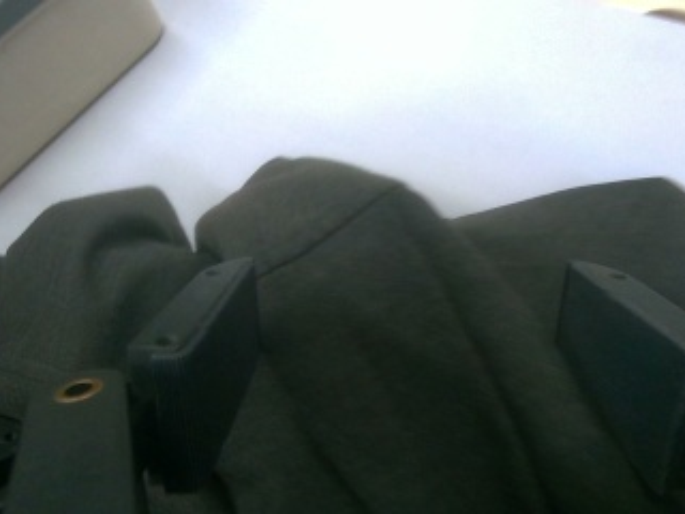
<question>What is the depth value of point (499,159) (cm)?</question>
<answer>27.0cm.</answer>
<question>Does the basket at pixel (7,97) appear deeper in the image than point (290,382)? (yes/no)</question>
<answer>Yes</answer>
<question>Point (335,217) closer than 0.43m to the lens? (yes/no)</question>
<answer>Yes</answer>
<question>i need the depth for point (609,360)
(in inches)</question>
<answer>About 3.3in.</answer>
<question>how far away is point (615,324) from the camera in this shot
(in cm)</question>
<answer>Somewhere near 8.1cm.</answer>
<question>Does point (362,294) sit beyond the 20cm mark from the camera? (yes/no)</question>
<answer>No</answer>
